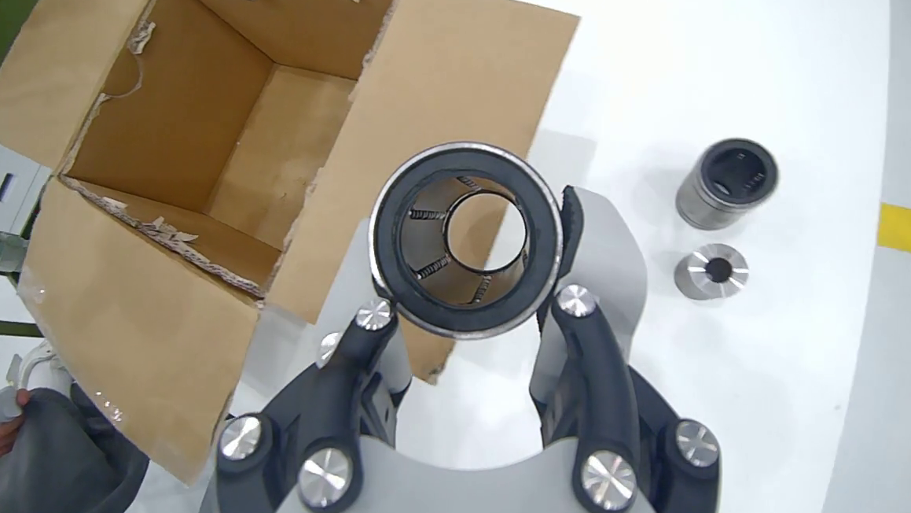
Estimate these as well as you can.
Determine the physical width of the bearing.
roughly 51 mm

Report the point-to-point distance between the small disc @ x=710, y=270 and the bearing @ x=411, y=262.
roughly 239 mm

When you look at this picture and think about how far things are from the camera, which would you say is nearer, the box or the bearing?
the bearing

